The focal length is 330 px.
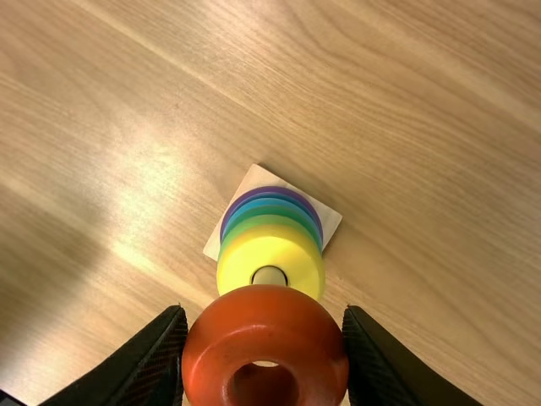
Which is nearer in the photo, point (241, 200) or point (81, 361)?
point (241, 200)

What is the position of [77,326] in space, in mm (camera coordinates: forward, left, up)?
(296, 171, -111)

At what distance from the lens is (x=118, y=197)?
28.2 cm

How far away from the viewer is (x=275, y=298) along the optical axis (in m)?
0.084

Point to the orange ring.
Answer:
[267, 317]

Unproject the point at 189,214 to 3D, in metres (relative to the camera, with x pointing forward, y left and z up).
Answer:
(0.282, 0.065, -0.009)

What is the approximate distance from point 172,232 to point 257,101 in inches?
5.23

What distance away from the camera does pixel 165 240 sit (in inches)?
11.23

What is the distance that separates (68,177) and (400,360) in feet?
0.984

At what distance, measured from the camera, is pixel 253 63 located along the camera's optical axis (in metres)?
0.267

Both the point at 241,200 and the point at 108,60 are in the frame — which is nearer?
the point at 241,200

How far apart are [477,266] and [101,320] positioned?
33.5cm

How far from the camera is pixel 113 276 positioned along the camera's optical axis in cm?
29.0

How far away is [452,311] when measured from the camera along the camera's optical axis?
28.3 centimetres

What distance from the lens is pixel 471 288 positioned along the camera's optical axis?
280 millimetres

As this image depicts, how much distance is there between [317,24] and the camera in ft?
0.859

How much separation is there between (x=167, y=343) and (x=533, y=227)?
0.317 m

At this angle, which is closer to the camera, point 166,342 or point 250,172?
point 166,342
